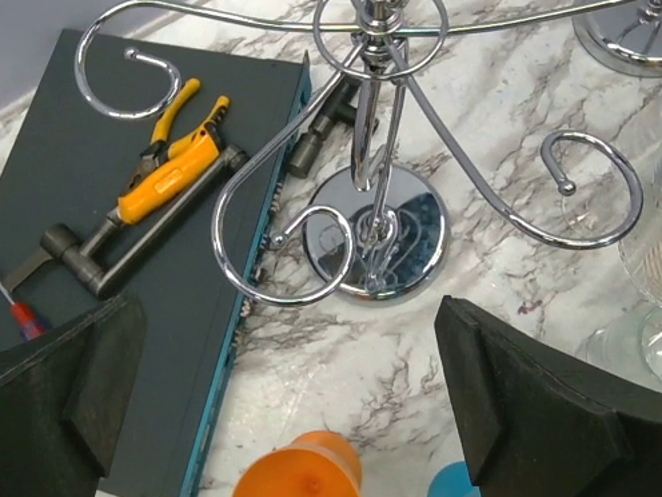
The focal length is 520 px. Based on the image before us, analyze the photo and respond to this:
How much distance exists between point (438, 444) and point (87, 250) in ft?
1.213

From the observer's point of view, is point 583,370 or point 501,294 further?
point 501,294

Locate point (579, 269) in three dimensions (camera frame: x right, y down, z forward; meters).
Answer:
(0.238, 0.020, 0.506)

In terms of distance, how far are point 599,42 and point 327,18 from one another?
11.66 inches

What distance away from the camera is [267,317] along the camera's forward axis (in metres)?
0.519

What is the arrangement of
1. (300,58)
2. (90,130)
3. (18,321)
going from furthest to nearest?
(300,58)
(90,130)
(18,321)

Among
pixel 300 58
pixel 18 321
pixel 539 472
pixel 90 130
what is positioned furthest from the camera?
pixel 300 58

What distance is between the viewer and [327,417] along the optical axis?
490 mm

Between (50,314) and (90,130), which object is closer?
(50,314)

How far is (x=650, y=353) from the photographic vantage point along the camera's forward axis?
0.480 metres

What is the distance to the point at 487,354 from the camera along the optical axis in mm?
114

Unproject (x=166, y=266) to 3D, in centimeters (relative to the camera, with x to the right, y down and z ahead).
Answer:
(-15.8, 1.7, 49.5)

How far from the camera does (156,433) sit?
45.6 cm

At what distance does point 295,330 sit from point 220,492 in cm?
16.3

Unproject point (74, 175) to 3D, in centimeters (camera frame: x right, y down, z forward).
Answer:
(-26.5, -7.5, 52.6)

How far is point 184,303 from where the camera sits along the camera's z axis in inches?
19.09

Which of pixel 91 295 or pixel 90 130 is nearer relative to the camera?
pixel 91 295

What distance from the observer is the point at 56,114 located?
1.797ft

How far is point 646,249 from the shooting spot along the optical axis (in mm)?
190

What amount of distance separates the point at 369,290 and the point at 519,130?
0.763ft

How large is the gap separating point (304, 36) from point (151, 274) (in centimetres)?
32.2

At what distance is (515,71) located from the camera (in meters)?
0.566

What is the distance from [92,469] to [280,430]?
0.393 meters
